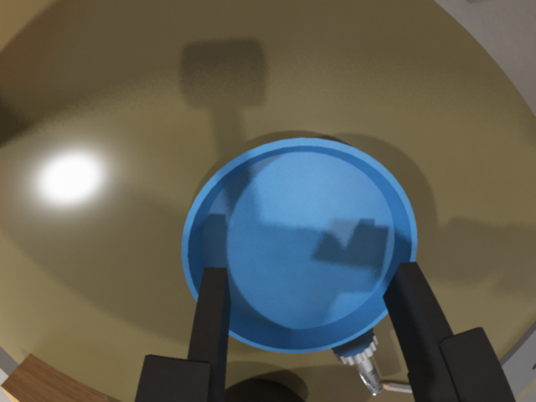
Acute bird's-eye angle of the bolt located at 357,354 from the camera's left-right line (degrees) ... 63 degrees
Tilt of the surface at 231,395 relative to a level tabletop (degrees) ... 71 degrees
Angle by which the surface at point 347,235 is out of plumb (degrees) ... 90 degrees
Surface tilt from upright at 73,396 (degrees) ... 0 degrees
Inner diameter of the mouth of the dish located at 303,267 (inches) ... 4 inches
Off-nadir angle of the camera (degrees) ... 14 degrees
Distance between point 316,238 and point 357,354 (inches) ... 3 inches
